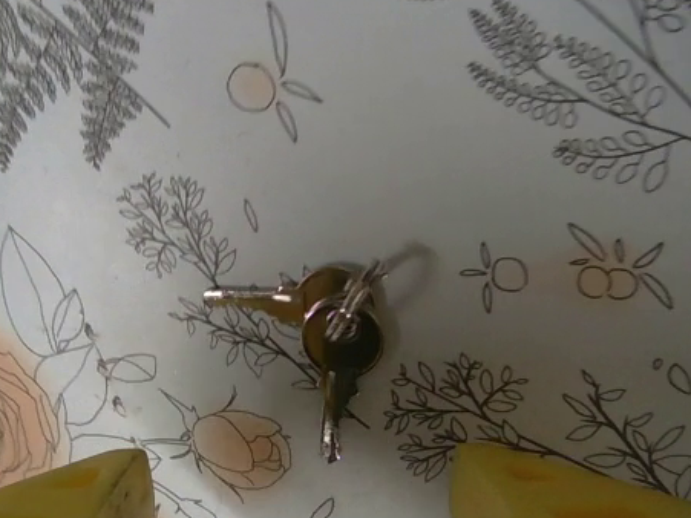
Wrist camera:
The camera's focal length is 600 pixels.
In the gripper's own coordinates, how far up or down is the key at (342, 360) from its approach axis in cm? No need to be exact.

up: 1 centimeter

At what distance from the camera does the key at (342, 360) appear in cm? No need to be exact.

10 centimeters

